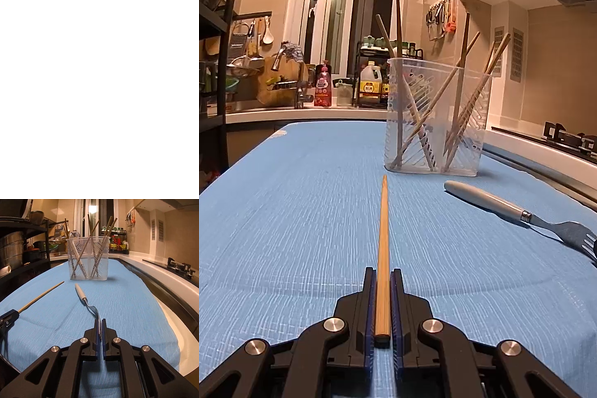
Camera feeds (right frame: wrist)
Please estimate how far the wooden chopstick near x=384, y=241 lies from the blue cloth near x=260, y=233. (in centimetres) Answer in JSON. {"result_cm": 9.0}
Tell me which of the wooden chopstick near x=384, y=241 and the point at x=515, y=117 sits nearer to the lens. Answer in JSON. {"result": "wooden chopstick near x=384, y=241"}
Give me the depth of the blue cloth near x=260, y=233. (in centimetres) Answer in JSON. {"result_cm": 16.2}
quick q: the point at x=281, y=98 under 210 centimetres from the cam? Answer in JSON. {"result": true}
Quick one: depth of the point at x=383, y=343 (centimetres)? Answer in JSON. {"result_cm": 9.3}
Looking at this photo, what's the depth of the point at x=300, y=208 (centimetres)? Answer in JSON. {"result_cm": 20.7}
